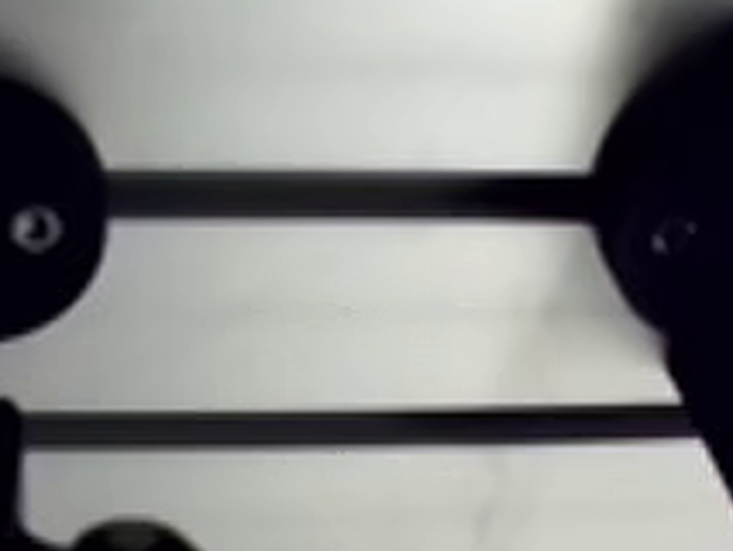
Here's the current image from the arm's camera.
Question: Can you tell how far pixel x=638, y=191 is from the camera in inches? Number only.
Answer: 8.5

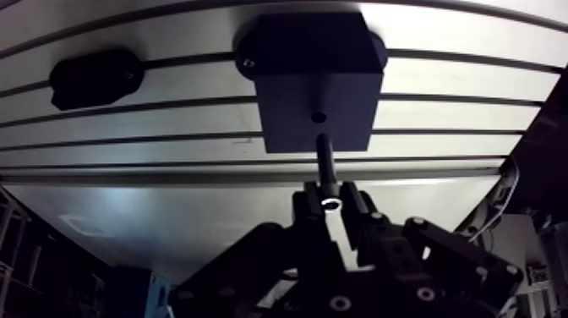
Question: Can you tell how far the dark blue block near x=317, y=92 is from the camera in inches? Number only.
Answer: 7.3

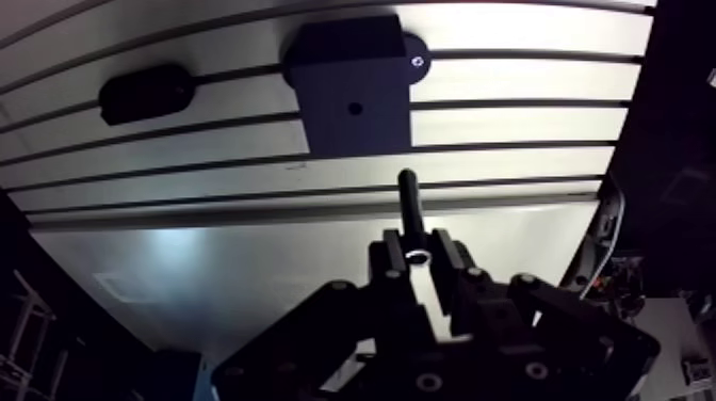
Question: Can you tell how far the bolt near x=408, y=208 is from the camera in inches? Number only.
Answer: 7.2

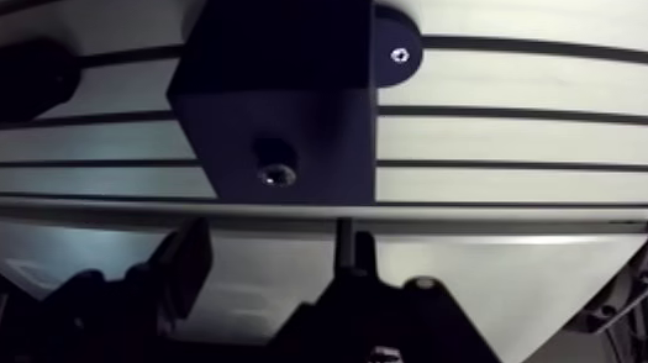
Question: Can you tell how far the screw near x=400, y=56 is from the camera in inches? Number only.
Answer: 8.5

